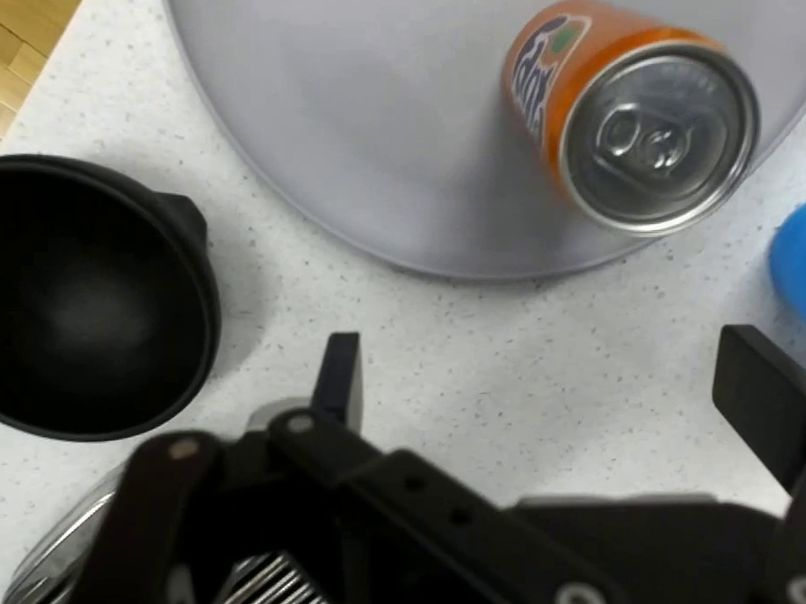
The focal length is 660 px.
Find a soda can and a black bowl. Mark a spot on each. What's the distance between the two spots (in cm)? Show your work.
Soda can: at (628, 88), depth ≈ 17.4 cm
Black bowl: at (53, 284), depth ≈ 29.1 cm
Offset across the image ≈ 22.0 cm
Depth offset = 29.1 - 17.4 = 11.7 cm
Total distance = √(offset across the image² + depth offset²) = √(22.0² + 11.7²) = 24.9 cm
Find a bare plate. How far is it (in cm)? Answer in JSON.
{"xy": [347, 51], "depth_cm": 26.6}
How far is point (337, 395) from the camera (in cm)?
12.8
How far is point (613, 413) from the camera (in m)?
0.34
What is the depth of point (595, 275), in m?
0.31
